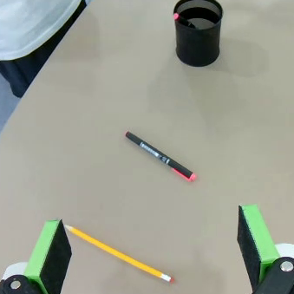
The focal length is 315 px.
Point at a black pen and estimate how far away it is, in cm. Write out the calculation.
Position in the image: (160, 157)
Edge pixels: (126, 132), (193, 179)
Span in pixels = sqrt((193 - 126)^2 + (179 - 132)^2) = 82 px
True span: about 13.3 cm
Depth = focal length * true span / span in pixels = 315 * 13.3 / 82 = 51.1 cm
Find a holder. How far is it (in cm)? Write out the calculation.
Position in the image: (199, 32)
Edge pixels: (175, 31), (219, 31)
Span in pixels = 219 - 175 = 44 px
True span: about 7.4 cm
Depth = focal length * true span / span in pixels = 315 * 7.4 / 44 = 53.0 cm
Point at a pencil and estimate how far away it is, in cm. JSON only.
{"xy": [118, 253], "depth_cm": 43.6}
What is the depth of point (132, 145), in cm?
51.3
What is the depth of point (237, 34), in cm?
58.3
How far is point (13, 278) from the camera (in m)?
0.099
